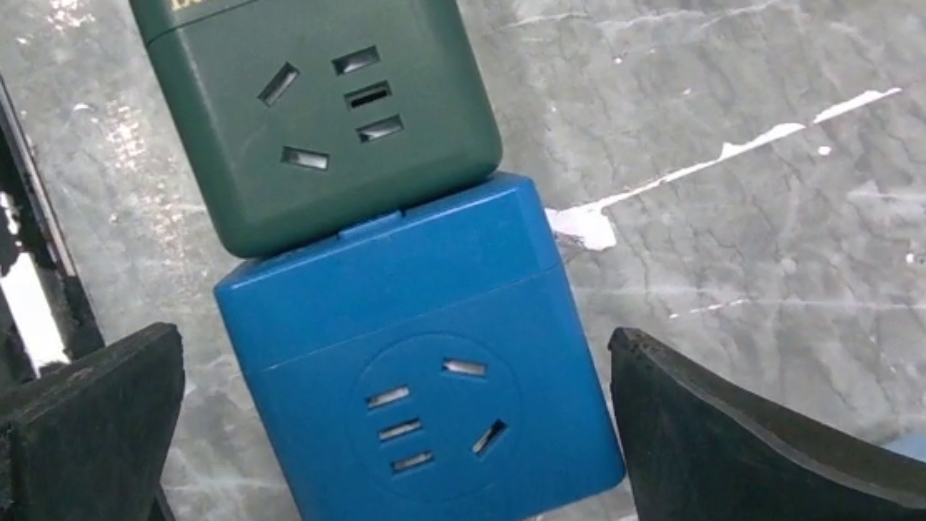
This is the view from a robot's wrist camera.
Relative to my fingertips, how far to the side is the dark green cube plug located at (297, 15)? Estimate: 16 millimeters left.
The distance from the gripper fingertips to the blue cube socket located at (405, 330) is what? Something like 27 millimeters.
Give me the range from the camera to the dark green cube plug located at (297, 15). 127 millimeters, roughly.
